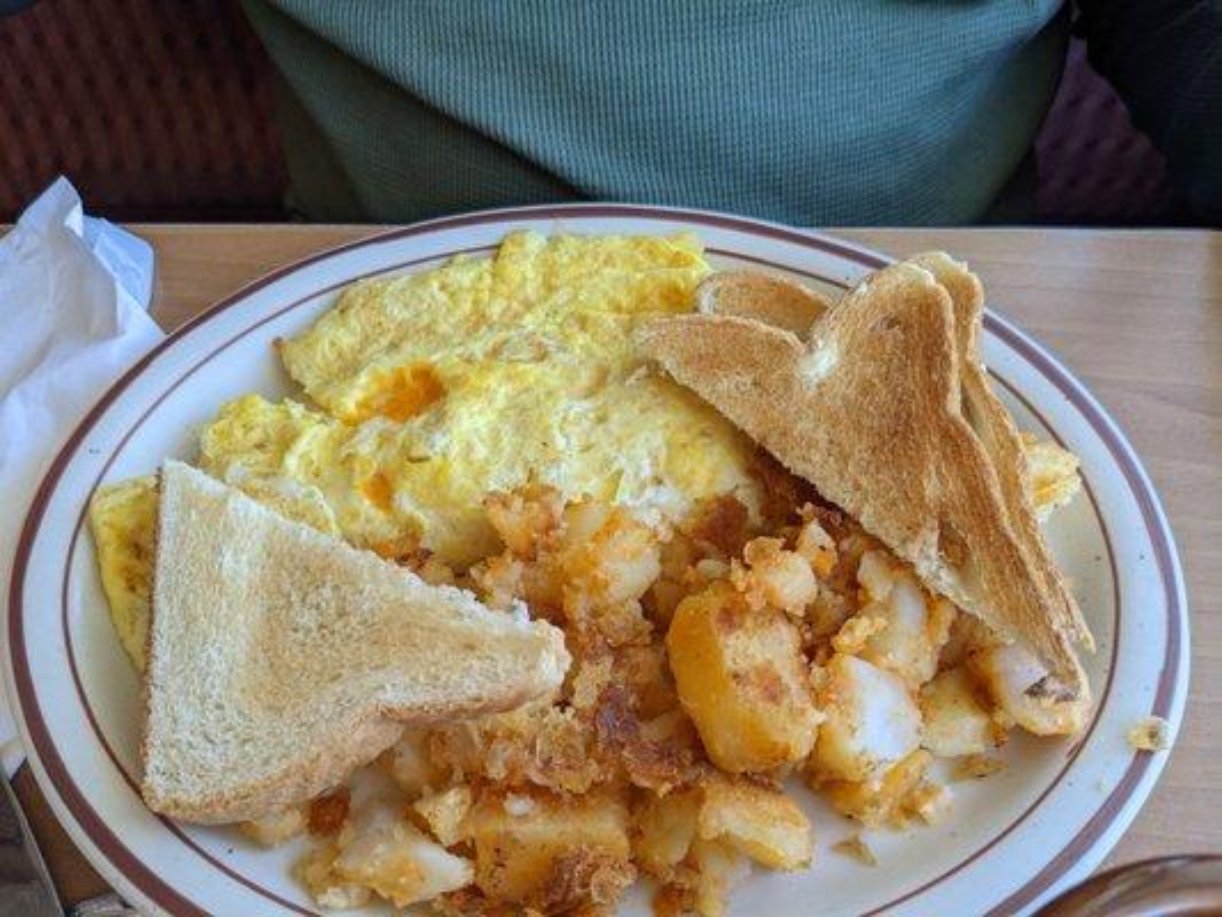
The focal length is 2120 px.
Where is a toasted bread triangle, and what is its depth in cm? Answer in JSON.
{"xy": [881, 439], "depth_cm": 52.9}
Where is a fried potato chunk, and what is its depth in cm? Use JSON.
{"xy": [741, 679], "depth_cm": 48.0}
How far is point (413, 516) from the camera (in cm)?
53.2
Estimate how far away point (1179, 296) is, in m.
0.611
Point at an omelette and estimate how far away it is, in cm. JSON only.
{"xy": [461, 411], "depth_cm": 54.6}
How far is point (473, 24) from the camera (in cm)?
61.7
